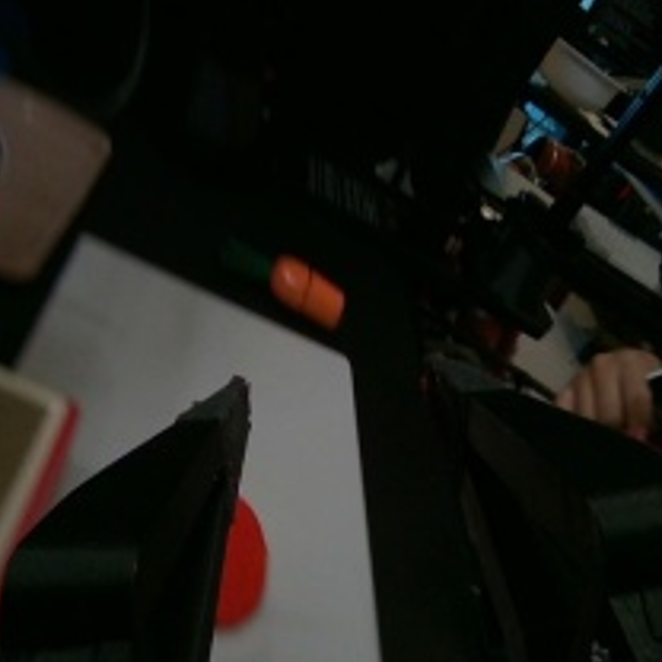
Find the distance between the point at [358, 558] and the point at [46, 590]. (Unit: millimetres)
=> Roughly 315 mm
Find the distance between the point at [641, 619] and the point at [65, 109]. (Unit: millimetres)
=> Roughly 581 mm
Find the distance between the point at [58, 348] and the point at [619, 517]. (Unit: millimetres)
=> Roughly 361 mm
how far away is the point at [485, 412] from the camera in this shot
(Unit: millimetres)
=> Roughly 108 mm
